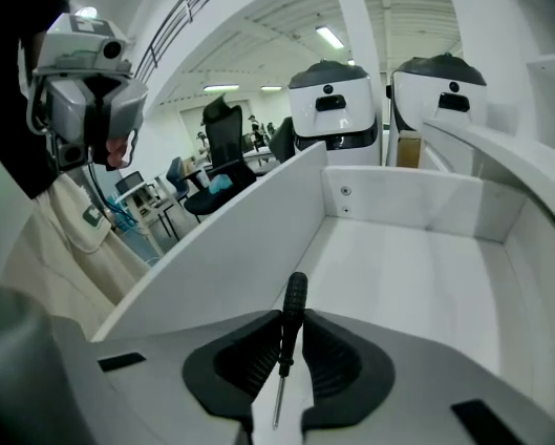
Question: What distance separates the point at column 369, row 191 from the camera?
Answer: 20.5 centimeters

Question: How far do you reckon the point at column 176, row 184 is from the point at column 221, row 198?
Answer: 82.0 centimeters

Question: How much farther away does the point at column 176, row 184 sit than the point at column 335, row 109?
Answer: 71.3 centimeters

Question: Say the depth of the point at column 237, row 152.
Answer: 113.7 centimeters

